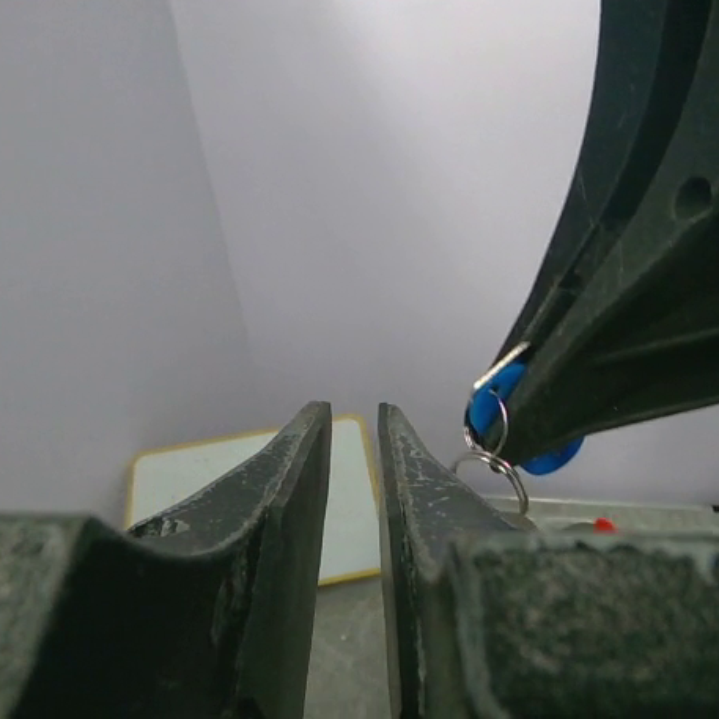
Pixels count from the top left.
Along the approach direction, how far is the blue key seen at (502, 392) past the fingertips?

1.2 cm

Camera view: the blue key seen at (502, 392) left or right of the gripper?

right

